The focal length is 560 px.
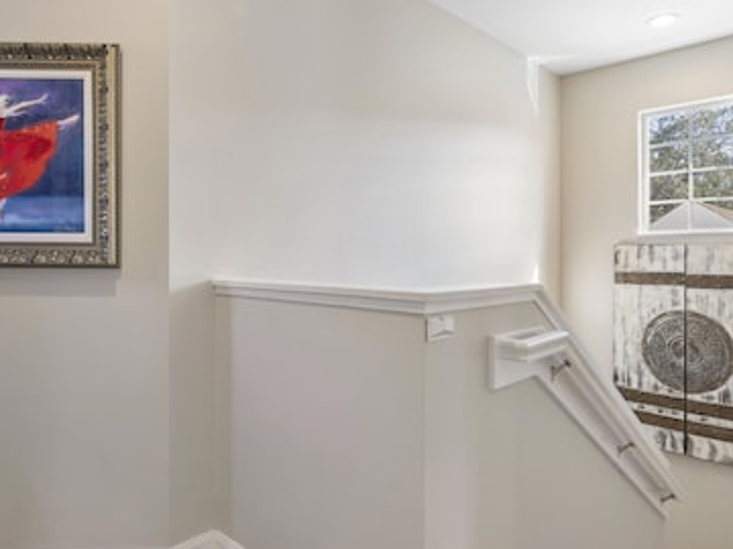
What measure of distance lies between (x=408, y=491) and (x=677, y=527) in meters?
3.33

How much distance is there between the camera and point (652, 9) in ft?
10.5

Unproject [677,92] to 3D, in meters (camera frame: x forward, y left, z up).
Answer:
(3.84, -2.19, 1.28)

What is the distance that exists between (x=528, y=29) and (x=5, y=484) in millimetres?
3652

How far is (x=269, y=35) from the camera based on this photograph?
2357 mm

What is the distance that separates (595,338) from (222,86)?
3.38 m

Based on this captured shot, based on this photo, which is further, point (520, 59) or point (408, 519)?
point (520, 59)

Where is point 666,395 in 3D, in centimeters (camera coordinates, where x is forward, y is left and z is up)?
(383, -208, -83)

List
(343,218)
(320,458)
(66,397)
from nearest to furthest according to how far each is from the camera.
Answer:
(320,458) → (66,397) → (343,218)

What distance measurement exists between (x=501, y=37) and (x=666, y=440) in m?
2.98

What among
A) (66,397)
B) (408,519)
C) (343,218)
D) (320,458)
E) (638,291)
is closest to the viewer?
(408,519)

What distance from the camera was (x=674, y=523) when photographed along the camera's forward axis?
12.6 ft

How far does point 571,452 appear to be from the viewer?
2070 mm

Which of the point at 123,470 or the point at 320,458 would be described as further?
the point at 123,470

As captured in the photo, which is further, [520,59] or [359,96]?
[520,59]

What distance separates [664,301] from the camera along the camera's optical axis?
12.6 ft

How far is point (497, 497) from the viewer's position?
5.52ft

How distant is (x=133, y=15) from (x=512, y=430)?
1.93 meters

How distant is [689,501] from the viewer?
3751 millimetres

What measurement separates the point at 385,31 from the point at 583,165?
7.14 ft

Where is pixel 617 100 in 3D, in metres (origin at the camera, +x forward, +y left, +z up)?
(4.13, -1.90, 1.32)

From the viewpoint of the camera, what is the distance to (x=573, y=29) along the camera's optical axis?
11.6 feet

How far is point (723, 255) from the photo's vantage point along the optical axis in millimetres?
3571
